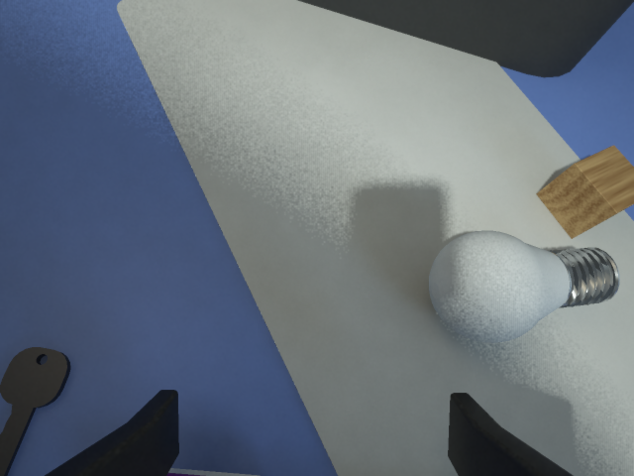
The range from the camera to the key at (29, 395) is 6 in.
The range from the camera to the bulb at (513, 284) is 6 in.
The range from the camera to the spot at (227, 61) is 9 in.
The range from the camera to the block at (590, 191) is 8 in.
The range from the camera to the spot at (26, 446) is 6 in.
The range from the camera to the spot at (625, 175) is 8 in.
